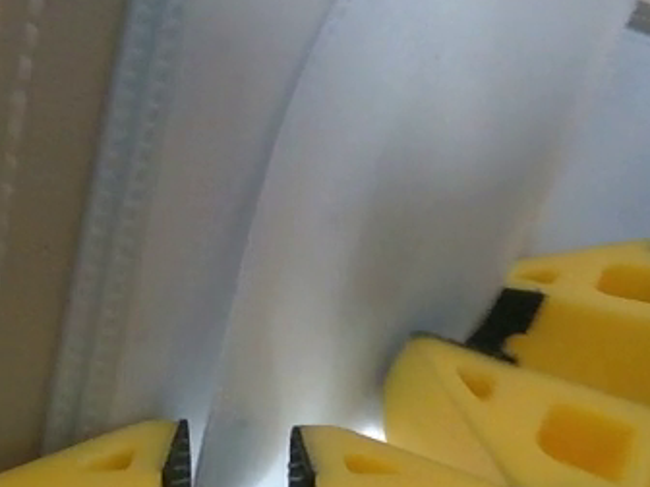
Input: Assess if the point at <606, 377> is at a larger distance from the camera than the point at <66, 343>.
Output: Yes
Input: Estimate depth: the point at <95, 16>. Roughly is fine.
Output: 7cm
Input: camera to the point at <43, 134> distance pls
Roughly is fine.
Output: 7cm
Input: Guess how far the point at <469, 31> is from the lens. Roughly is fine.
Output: 11cm
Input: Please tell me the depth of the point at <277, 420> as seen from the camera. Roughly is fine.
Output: 11cm
